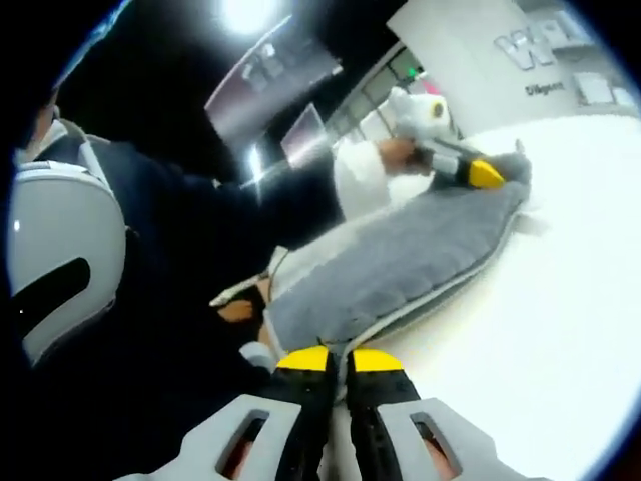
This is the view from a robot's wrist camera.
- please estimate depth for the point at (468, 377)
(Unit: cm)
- 8.5 cm.
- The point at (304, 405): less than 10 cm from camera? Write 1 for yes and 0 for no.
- 1
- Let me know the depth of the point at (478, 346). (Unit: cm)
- 9.7 cm.
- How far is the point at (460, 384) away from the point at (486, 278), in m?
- 0.091 m.
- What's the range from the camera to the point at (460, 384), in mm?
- 84 mm.
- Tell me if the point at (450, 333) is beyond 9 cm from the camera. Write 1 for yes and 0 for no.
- 1
